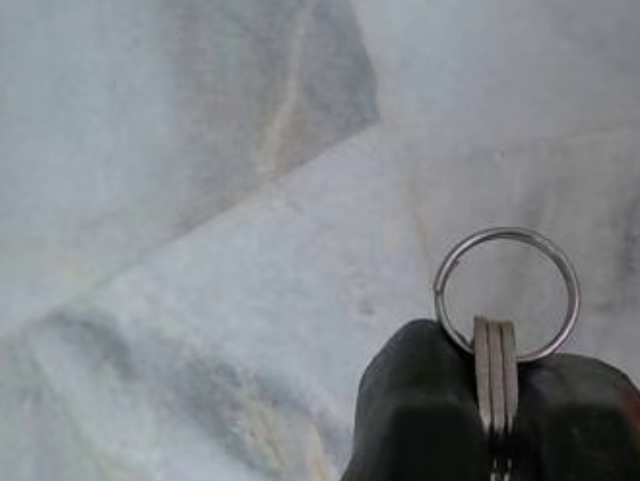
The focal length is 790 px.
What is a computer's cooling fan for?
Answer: It moves air through the computer to keep its parts from overheating.
Which one is more in the foreground, the keys near x=499, y=398 or the surface at x=608, y=352?
Answer: The keys near x=499, y=398.
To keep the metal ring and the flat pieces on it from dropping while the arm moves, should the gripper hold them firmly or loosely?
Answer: Firmly
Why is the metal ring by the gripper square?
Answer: The metal ring isn't square; it's round.
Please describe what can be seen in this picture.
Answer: A silvery metal ring with a few flat metal pieces on it, which look like keys, is held between dark gripper fingers at the lower right. Behind it is a pale, marble-like surface with grey patches, tan veins and visible seams.
Is the separation between the surface at x=247, y=400 and the camera under 30 cm?
Answer: No.
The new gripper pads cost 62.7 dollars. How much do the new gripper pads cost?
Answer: 62.7 dollars
